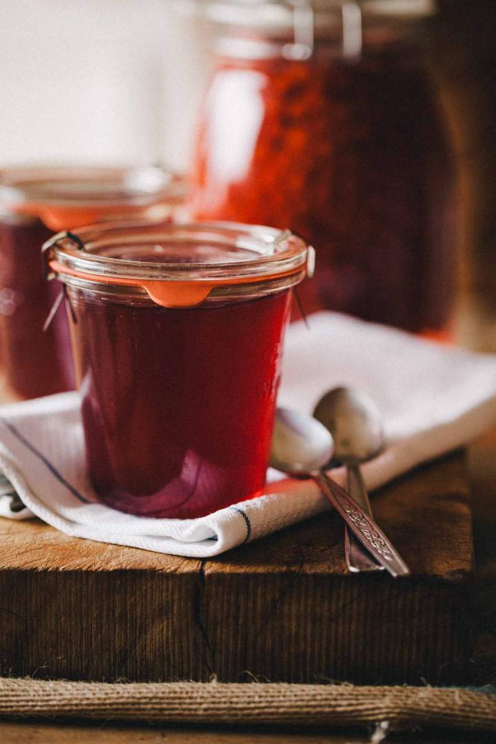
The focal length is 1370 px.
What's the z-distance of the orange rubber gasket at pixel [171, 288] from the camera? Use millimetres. 448
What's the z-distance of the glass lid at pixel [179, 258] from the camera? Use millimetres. 498
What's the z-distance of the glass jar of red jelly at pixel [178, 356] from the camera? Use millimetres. 459
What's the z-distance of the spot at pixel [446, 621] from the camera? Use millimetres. 449
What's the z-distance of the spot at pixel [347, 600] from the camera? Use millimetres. 450
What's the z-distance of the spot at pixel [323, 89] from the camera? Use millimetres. 653
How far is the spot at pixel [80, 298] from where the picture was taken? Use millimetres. 475
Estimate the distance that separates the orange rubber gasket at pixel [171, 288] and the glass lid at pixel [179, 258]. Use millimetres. 51
